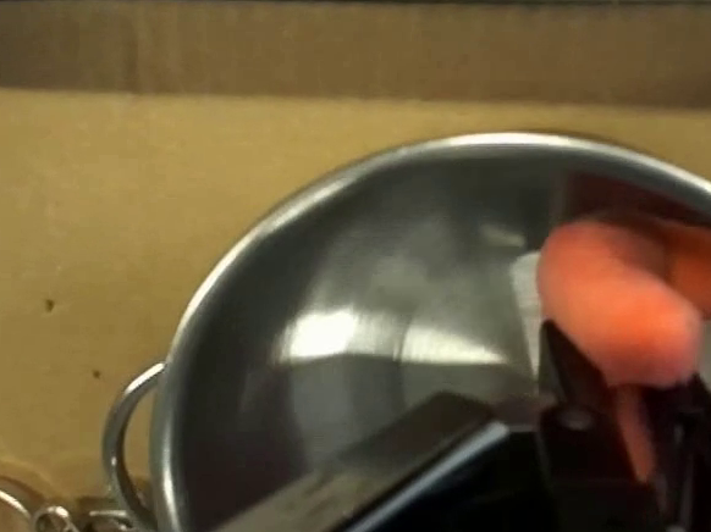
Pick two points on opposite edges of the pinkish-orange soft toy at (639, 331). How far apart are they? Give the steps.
True size ≈ 3.4 cm
Edge pixels: (537, 278), (698, 362)
Size in the image = √((698 - 537)² + (362 - 278)²) = 182 px
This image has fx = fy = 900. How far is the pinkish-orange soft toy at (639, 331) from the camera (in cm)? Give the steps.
Distance = focal length × true size / size in the image = 900 × 3.4 / 182 = 16.8 cm
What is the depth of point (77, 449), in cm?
21.4
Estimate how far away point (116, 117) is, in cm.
19.9
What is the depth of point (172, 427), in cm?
16.7
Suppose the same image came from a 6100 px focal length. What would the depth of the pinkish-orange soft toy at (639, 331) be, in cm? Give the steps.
Distance = focal length × true size / size in the image = 6100 × 3.4 / 182 = 114.0 cm
